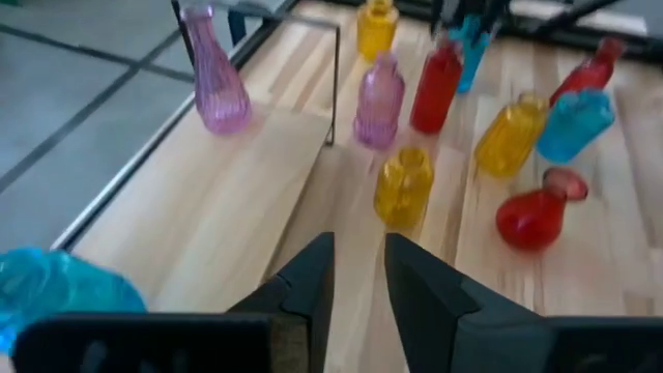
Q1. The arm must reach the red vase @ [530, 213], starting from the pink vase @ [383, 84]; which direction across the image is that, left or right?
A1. right

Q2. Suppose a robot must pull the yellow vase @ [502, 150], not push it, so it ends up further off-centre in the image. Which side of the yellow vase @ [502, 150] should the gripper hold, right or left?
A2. right

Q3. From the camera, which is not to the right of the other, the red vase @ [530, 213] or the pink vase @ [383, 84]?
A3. the pink vase

